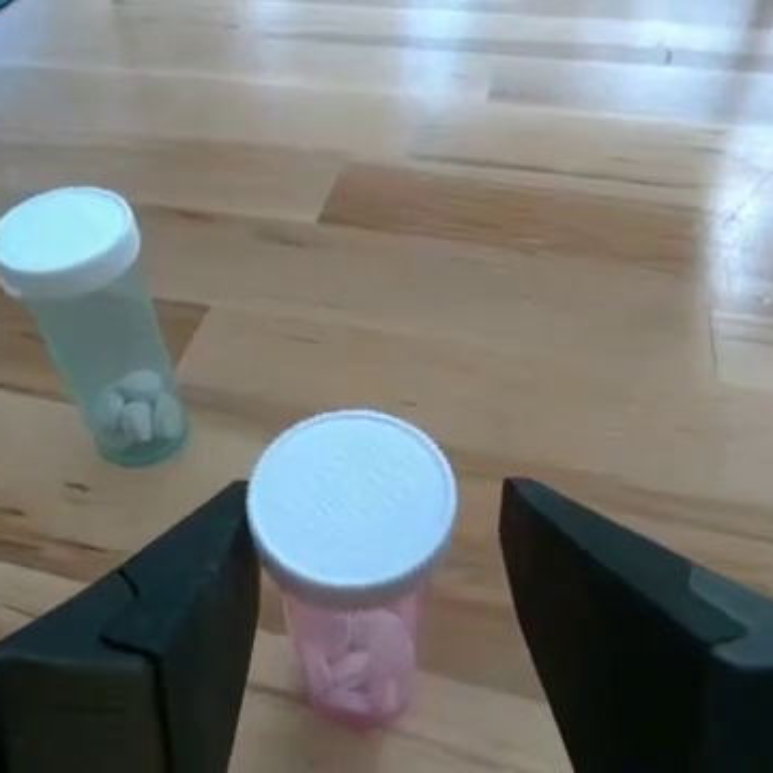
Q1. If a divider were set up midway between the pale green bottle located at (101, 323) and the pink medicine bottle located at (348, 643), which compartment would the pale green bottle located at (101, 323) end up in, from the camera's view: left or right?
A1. left

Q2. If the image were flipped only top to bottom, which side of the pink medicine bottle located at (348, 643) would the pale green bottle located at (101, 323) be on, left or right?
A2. left

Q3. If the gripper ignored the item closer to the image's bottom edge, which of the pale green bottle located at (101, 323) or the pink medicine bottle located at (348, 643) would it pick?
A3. the pale green bottle

